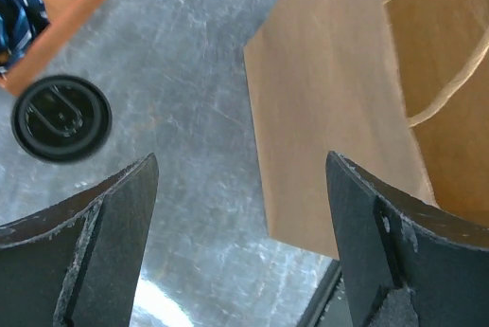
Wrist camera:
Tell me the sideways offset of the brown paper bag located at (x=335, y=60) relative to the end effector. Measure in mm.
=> right: 73 mm
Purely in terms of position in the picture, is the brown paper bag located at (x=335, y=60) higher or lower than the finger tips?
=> higher
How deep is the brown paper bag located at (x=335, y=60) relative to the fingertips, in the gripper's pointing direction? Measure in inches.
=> 5.4 in
